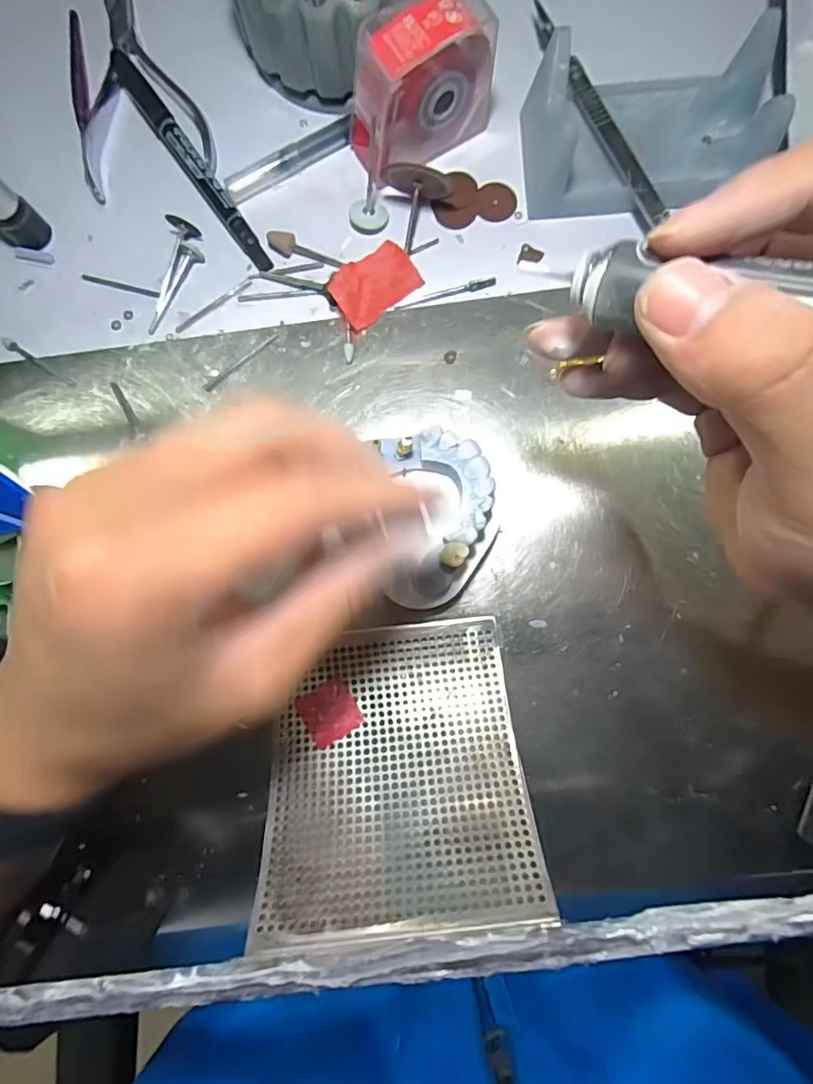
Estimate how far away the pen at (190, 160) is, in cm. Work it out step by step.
Edge pixels: (110, 52), (270, 271)
Real size parallel to the image plane ≈ 13.5 cm
Size in the image = √((270 − 110)² + (271 − 52)²) = 271 px
Focal length ≈ 510 px
Distance from the camera = focal length × real size / size in the image = 510 × 13.5 / 271 = 25.4 cm
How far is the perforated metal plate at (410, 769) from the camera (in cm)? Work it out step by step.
Edge pixels: (408, 625), (408, 941)
Real size parallel to the image plane ≈ 12.1 cm
Size in the image = 941 − 625 = 316 px
Distance from the camera = focal length × real size / size in the image = 510 × 12.1 / 316 = 19.5 cm
